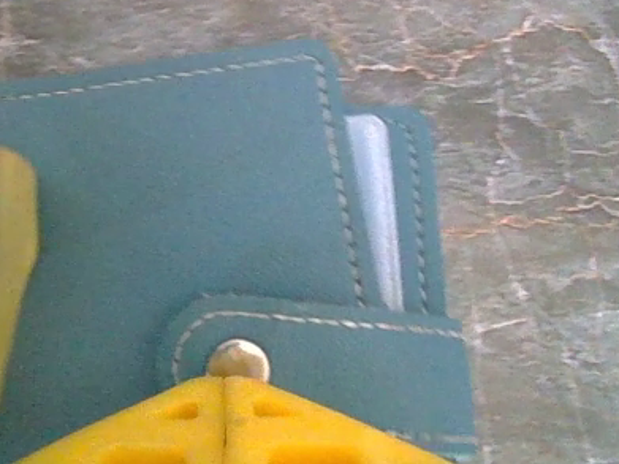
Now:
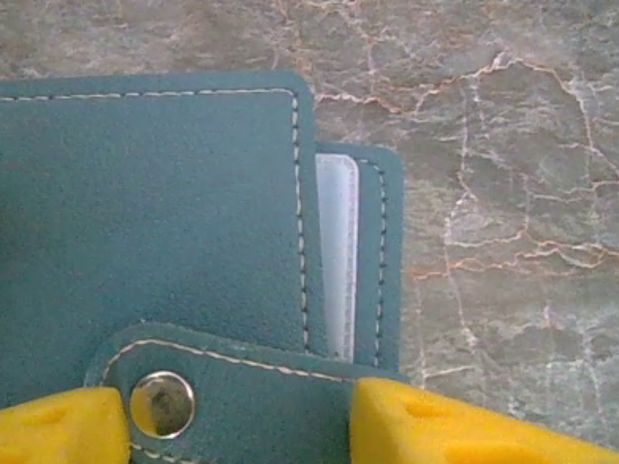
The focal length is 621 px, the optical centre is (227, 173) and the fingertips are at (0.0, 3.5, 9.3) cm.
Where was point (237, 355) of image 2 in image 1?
[301, 315]
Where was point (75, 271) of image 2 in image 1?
[131, 249]
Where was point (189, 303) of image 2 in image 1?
[243, 268]
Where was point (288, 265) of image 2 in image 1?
[333, 223]
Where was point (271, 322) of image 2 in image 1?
[323, 277]
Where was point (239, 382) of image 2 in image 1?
[307, 338]
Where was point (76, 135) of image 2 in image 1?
[118, 120]
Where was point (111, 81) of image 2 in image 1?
[143, 67]
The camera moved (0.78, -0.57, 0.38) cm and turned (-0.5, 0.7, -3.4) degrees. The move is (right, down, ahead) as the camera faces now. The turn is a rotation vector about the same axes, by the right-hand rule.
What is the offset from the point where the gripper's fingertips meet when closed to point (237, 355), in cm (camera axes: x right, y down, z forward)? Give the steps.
Match in image 1: (301, 315)
Lens distortion: small
Without the rotation = (301, 315) rotated by (0.5, -0.7, 3.4) degrees = (285, 313)
Parallax in x = 285 - 237 = 48 px
Pixels from centre = 285 - 227 = 58 px
Depth = (focal length * move right - pixels from centre * move ahead) / parallax = (621 * 0.78 - 58 * 0.38) / 48 = (484.38 - 22.04) / 48 = 462.34 / 48 = 9.6 cm
Right of the camera = (x - centre x) * depth / focal length = (237 - 227) * 9.6 / 621 = 0.2 cm
Down from the camera = (y - centre y) * depth / focal length = (355 - 173) * 9.6 / 621 = 2.8 cm
From the fingertips = (right, down, depth) - fingertips = (0.2, 2.8, 9.6) - (0.0, 3.5, 9.3) = (0.2, -0.7, 0.3) cm
Would the fingertips close on that exact spot? maybe
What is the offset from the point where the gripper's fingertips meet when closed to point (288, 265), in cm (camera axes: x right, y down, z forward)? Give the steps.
Match in image 1: (333, 223)
Lens distortion: small
Without the rotation = (333, 223) rotated by (0.5, -0.7, 3.4) degrees = (322, 223)
Parallax in y = 223 - 265 = -42 px
Pixels from centre = 223 - 173 = 50 px
Depth = (focal length * move down - pixels from centre * move ahead) / parallax = (621 * (-0.57) - 50 * 0.38) / (-42) = (-353.97 - 19) / (-42) = -372.97 / (-42) = 8.9 cm
Right of the camera = (x - centre x) * depth / focal length = (288 - 227) * 8.9 / 621 = 0.9 cm
Down from the camera = (y - centre y) * depth / focal length = (265 - 173) * 8.9 / 621 = 1.3 cm
From the fingertips = (right, down, depth) - fingertips = (0.9, 1.3, 8.9) - (0.0, 3.5, 9.3) = (0.9, -2.2, -0.4) cm
Would the fingertips close on that exact spot? no
